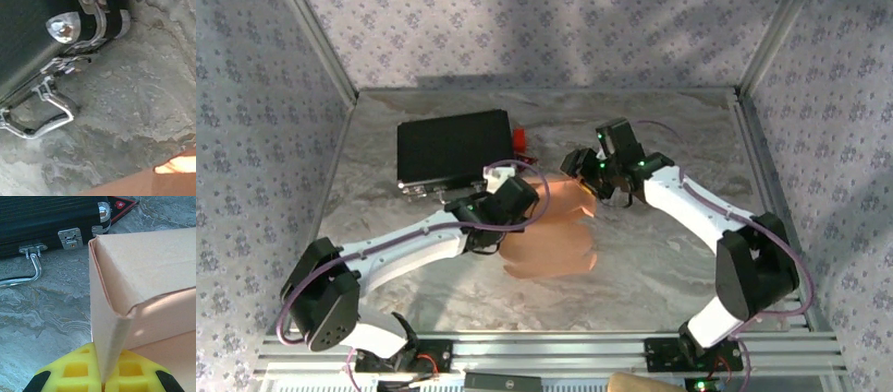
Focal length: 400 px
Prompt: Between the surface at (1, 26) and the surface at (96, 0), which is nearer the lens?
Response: The surface at (96, 0).

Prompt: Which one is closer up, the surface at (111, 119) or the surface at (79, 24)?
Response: The surface at (79, 24).

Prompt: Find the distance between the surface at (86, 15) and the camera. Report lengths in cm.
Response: Roughly 25.5 cm.

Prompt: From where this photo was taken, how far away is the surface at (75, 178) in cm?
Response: Roughly 39.0 cm.

